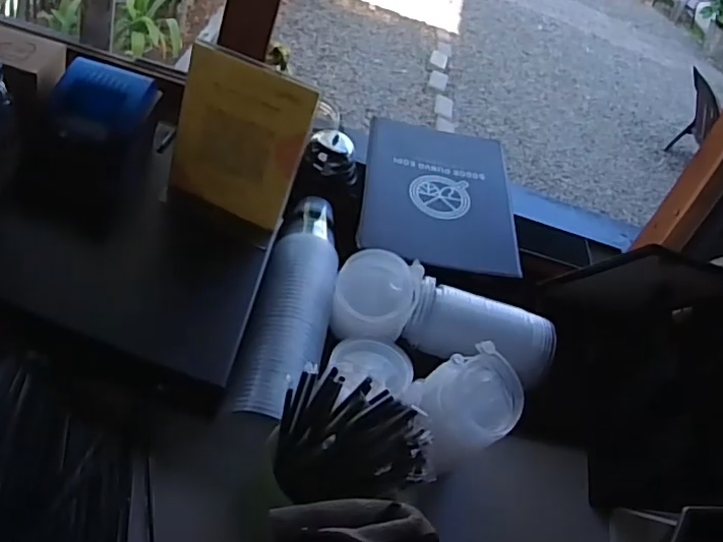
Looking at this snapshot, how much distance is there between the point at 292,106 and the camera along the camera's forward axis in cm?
64.7

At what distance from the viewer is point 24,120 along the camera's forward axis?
0.654m

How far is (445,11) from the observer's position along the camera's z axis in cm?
466.8

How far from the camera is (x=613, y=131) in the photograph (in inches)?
161.39

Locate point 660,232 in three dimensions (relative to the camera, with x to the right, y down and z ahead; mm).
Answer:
(509, -39, 978)

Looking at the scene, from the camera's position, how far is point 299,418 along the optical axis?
0.545 metres

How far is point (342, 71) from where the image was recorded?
3.405 meters

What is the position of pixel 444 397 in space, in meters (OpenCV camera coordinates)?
(0.089, 0.135, 0.649)

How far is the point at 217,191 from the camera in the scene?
0.744 meters

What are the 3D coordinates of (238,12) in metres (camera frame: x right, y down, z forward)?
(-0.168, -0.357, 0.805)

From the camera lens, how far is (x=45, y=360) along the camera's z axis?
61.1cm

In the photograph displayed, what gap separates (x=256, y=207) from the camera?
753 millimetres
